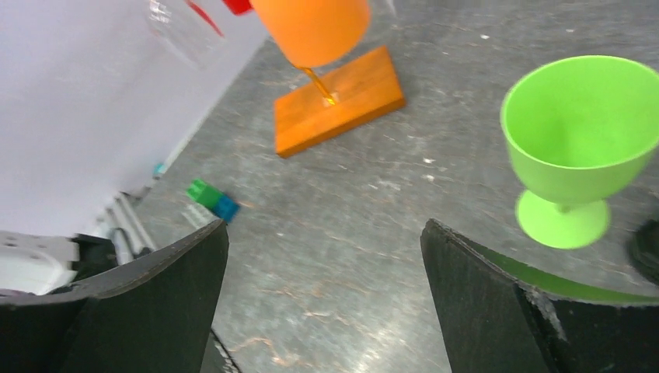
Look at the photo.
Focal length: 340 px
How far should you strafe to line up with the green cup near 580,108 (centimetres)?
18.6 to the right
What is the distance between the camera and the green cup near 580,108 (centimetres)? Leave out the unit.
24.4
